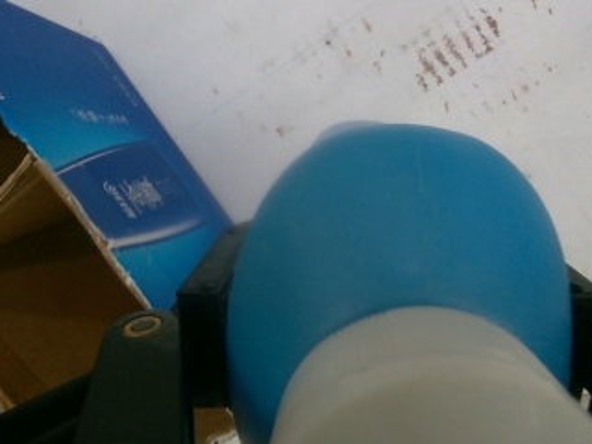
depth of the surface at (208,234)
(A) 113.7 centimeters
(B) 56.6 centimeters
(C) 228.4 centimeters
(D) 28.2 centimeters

D

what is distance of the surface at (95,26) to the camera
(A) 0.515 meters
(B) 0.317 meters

B

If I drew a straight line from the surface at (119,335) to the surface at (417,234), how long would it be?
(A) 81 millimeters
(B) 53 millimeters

B

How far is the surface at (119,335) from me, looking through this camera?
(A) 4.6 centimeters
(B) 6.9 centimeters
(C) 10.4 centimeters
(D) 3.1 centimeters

B

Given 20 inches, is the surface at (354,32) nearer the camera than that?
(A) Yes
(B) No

A

